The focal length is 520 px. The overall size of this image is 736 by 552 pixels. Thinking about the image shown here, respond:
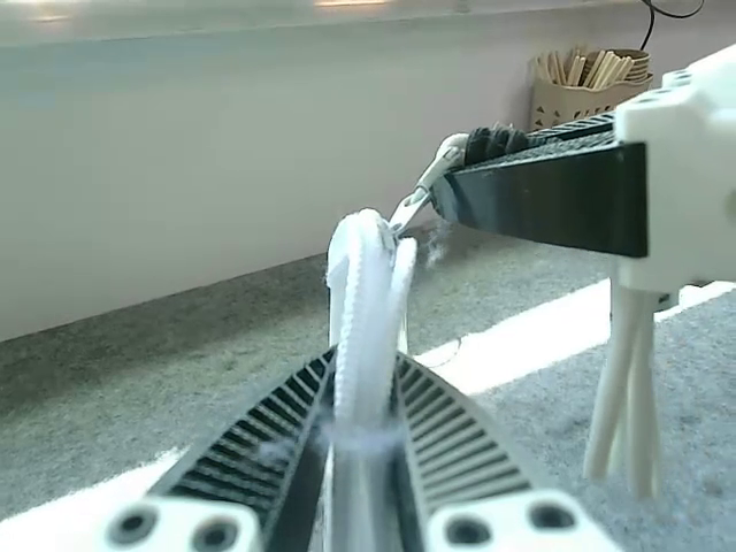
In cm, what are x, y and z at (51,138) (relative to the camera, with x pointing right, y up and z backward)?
(-25.4, 11.1, -41.8)

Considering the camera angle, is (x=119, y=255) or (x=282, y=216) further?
(x=282, y=216)

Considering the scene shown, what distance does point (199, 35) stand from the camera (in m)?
0.428

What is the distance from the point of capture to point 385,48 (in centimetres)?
50.9

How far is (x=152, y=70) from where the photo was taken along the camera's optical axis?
1.404 feet

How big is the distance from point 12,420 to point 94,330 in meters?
0.112

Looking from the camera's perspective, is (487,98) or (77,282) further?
(487,98)

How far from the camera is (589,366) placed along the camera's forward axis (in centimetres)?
43.0

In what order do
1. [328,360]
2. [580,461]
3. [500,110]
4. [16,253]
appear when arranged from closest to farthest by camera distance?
1. [328,360]
2. [580,461]
3. [16,253]
4. [500,110]

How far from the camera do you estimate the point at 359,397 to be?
0.392 ft

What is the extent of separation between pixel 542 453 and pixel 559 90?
0.454 metres

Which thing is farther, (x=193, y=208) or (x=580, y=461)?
(x=193, y=208)

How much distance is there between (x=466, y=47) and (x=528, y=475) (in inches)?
21.50

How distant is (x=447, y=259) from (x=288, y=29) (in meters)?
0.289

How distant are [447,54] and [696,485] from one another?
0.441 metres

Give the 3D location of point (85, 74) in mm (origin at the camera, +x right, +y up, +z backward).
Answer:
(-221, 159, -408)

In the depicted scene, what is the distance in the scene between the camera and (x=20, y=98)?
0.396 metres

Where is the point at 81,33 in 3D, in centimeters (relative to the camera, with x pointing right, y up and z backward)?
(-20.6, 17.4, -37.3)

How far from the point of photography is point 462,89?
569mm

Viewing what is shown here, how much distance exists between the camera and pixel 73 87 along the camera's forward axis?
409mm

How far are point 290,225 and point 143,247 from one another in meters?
0.143

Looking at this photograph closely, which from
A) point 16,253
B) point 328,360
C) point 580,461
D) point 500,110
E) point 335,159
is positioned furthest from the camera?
point 500,110

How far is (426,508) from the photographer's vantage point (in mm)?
82
